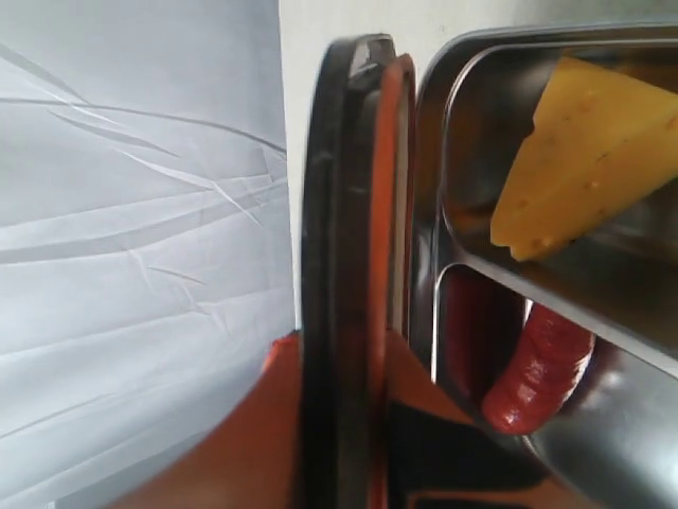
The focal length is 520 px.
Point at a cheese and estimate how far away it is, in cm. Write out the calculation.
Location: (601, 148)
Edges: (565, 244), (631, 79)
Size in pixels = sqrt((631 - 565)**2 + (244 - 79)**2) = 178 px
Physical size ~ 5.8 cm
Depth = focal length * physical size / size in pixels = 520 * 5.8 / 178 = 16.9 cm
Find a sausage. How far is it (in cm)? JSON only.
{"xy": [547, 366], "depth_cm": 21.4}
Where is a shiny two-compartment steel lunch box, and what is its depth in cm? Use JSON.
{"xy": [431, 167], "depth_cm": 21.7}
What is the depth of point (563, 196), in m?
0.170
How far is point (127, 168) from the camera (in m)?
0.578
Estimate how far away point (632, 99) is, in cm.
15.5
